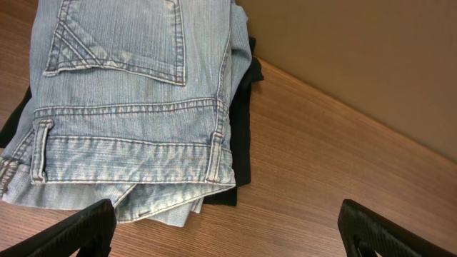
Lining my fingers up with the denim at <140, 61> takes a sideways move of 8.9 centimetres left.
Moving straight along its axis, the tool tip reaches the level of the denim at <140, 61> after 16.8 centimetres.
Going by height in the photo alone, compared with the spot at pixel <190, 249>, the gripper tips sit higher.
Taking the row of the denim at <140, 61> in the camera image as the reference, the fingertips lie below it.
